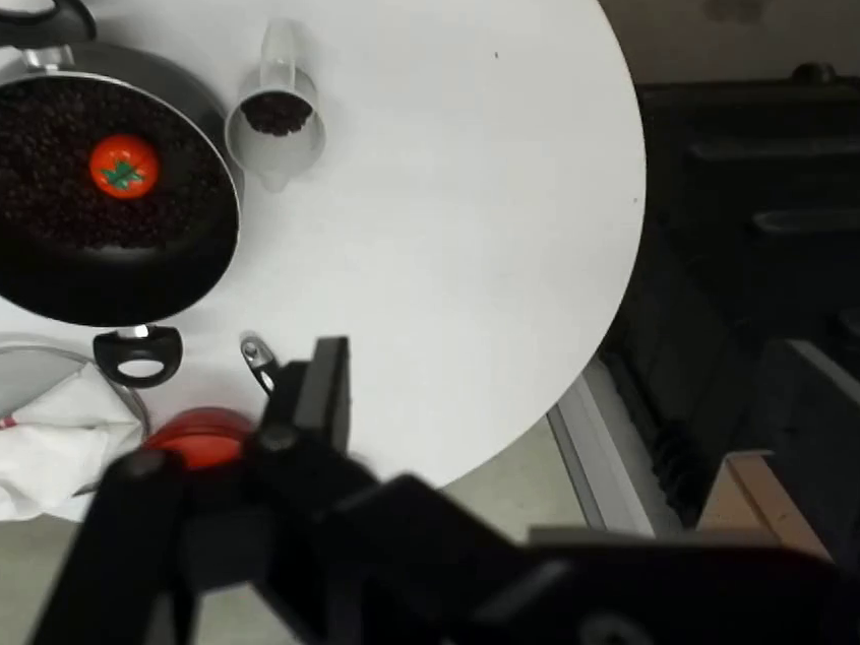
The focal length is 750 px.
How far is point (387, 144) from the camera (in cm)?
71.6
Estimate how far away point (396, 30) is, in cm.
65.2
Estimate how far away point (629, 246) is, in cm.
81.7
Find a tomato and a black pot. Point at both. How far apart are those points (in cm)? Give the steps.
Tomato: at (122, 160), depth: about 66.9 cm
Black pot: at (86, 285), depth: about 72.8 cm
Gap in the image plane: about 12.6 cm
Depth gap = 72.8 - 66.9 = 5.9 cm
Straight-line distance = sqrt(gap in the image plane^2 + depth gap^2) = sqrt(12.6^2 + 5.9^2) = 13.9 cm
